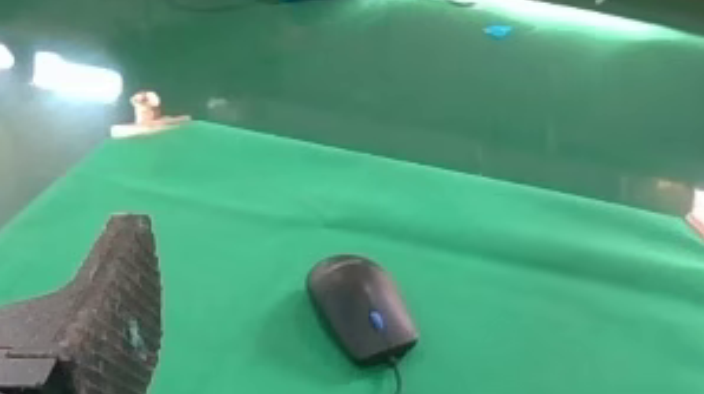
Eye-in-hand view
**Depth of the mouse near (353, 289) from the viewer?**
735 millimeters.

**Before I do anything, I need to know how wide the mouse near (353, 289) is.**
55 millimeters.

